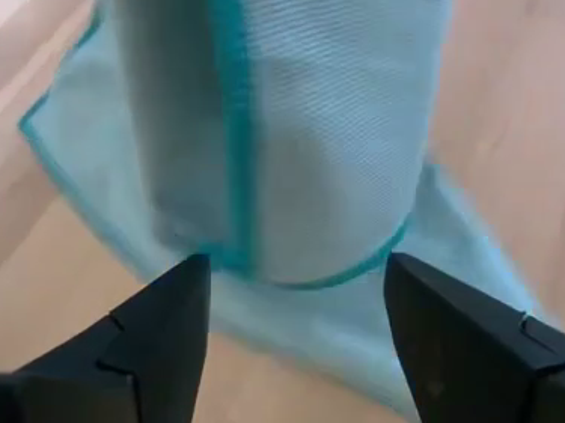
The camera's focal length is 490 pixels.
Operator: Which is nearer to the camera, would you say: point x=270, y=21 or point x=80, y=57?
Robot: point x=270, y=21
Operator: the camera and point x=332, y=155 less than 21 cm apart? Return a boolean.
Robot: true
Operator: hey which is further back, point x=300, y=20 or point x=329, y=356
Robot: point x=329, y=356
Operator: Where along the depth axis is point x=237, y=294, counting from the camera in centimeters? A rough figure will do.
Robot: 22 cm
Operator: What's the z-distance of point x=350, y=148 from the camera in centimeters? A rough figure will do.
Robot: 13 cm
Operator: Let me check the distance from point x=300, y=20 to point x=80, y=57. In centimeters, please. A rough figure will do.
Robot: 25 cm
